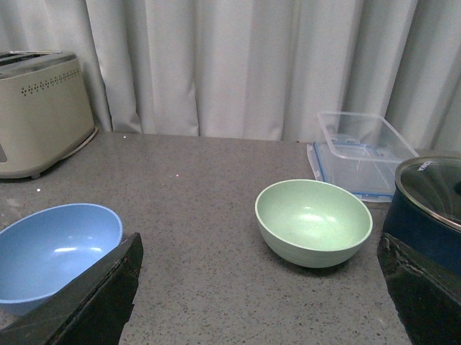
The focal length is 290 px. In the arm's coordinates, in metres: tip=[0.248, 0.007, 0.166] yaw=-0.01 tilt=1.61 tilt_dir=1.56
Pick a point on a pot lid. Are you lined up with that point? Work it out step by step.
Pot lid: pixel (428, 180)
Spot straight below the gripper: below the image
Offset right in the image ≈ 0.241 m
Offset up in the image ≈ 0.240 m
Image right, in the arm's axes = (cos(yaw), sin(yaw)) = (cos(-0.01), sin(-0.01)) = (1.000, -0.010)
Image up, in the arm's axes = (-sin(yaw), cos(yaw)) = (0.010, 1.000)
Move = offset right × image right + offset up × image up = 0.241 × (1.000, -0.010) + 0.240 × (0.010, 1.000) = (0.243, 0.238) m
Goal = tip + move = (0.248, 0.007) + (0.243, 0.238) = (0.491, 0.245) m
Distance to move = √(0.243² + 0.238²) = 0.340 m
Lined up (within 0.02 m)? 0.340 ≥ 0.02, so no
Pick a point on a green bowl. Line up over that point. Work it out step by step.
Green bowl: pixel (314, 223)
Spot straight below the gripper: below the image
Offset right in the image ≈ 0.104 m
Offset up in the image ≈ 0.242 m
Image right, in the arm's axes = (cos(yaw), sin(yaw)) = (cos(-0.01), sin(-0.01)) = (1.000, -0.010)
Image up, in the arm's axes = (-sin(yaw), cos(yaw)) = (0.010, 1.000)
Move = offset right × image right + offset up × image up = 0.104 × (1.000, -0.010) + 0.242 × (0.010, 1.000) = (0.106, 0.241) m
Goal = tip + move = (0.248, 0.007) + (0.106, 0.241) = (0.354, 0.248) m
Distance to move = √(0.106² + 0.241²) = 0.263 m
Lined up already (within 0.02 m)? 0.263 ≥ 0.02, so no
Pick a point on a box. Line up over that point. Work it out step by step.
Box: pixel (351, 163)
Spot straight below the gripper: below the image
Offset right in the image ≈ 0.173 m
Offset up in the image ≈ 0.319 m
Image right, in the arm's axes = (cos(yaw), sin(yaw)) = (cos(-0.01), sin(-0.01)) = (1.000, -0.010)
Image up, in the arm's axes = (-sin(yaw), cos(yaw)) = (0.010, 1.000)
Move = offset right × image right + offset up × image up = 0.173 × (1.000, -0.010) + 0.319 × (0.010, 1.000) = (0.176, 0.317) m
Goal = tip + move = (0.248, 0.007) + (0.176, 0.317) = (0.424, 0.324) m
Distance to move = √(0.176² + 0.317²) = 0.363 m
Lined up already (within 0.02 m)? 0.363 ≥ 0.02, so no
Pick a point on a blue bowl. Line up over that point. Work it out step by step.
Blue bowl: pixel (55, 244)
Spot straight below the gripper: below the image
Offset right in the image ≈ -0.229 m
Offset up in the image ≈ 0.192 m
Image right, in the arm's axes = (cos(yaw), sin(yaw)) = (cos(-0.01), sin(-0.01)) = (1.000, -0.010)
Image up, in the arm's axes = (-sin(yaw), cos(yaw)) = (0.010, 1.000)
Move = offset right × image right + offset up × image up = -0.229 × (1.000, -0.010) + 0.192 × (0.010, 1.000) = (-0.227, 0.194) m
Goal = tip + move = (0.248, 0.007) + (-0.227, 0.194) = (0.021, 0.201) m
Distance to move = √((-0.227)² + 0.194²) = 0.299 m
Lined up already (within 0.02 m)? 0.299 ≥ 0.02, so no
